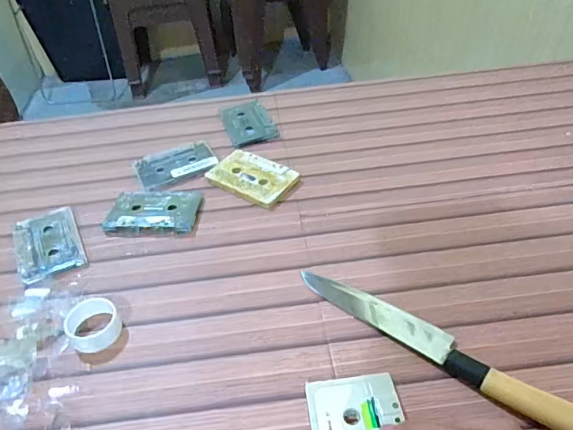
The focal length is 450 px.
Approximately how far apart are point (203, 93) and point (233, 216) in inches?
79.90

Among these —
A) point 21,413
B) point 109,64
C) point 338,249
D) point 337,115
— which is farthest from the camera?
point 109,64

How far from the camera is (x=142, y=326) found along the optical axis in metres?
0.390

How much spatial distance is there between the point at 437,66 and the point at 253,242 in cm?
119.7

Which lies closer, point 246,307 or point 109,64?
point 246,307

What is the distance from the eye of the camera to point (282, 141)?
601mm

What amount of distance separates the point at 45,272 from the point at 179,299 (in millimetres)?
144

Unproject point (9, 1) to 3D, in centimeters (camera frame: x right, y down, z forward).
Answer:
(-136.5, -105.5, 215.1)

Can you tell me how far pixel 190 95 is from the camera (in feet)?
7.669

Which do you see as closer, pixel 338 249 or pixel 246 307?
pixel 246 307

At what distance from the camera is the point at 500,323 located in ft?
1.227

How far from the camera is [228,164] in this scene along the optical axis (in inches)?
21.72

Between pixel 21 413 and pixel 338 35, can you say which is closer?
pixel 21 413

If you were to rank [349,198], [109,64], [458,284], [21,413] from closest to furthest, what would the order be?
[21,413] → [458,284] → [349,198] → [109,64]

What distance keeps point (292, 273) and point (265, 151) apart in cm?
21.3

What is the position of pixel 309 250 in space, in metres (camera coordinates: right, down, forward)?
(0.022, 0.036, 0.443)

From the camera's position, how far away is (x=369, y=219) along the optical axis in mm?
475

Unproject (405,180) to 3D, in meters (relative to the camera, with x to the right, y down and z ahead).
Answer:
(0.137, -0.040, 0.521)

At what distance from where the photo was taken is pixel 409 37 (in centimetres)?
160.4

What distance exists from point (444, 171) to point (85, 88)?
2332 mm

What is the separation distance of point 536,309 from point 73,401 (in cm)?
37.8

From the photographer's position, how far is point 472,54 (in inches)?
47.50

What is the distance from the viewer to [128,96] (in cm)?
237.5
